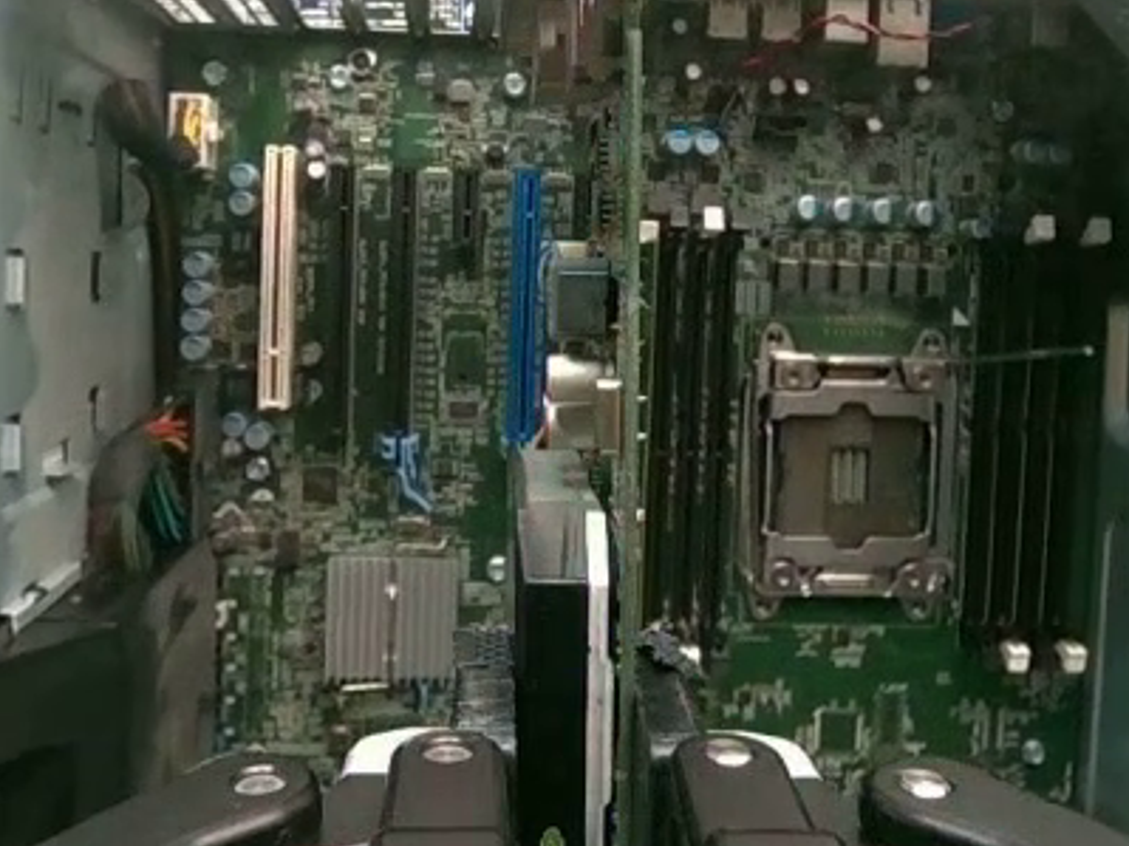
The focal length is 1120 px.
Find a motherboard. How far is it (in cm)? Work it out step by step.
Position in the image: (872, 241)
Edges: (186, 382), (1094, 404)
Size in the image = √((1094 - 186)² + (404 - 382)²) = 908 px
Real size ≈ 31.5 cm
Depth = focal length · real size / size in the image = 1120 · 31.5 / 908 = 38.9 cm
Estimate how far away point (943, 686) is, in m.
0.40
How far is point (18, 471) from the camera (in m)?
0.26
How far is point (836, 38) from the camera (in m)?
0.35
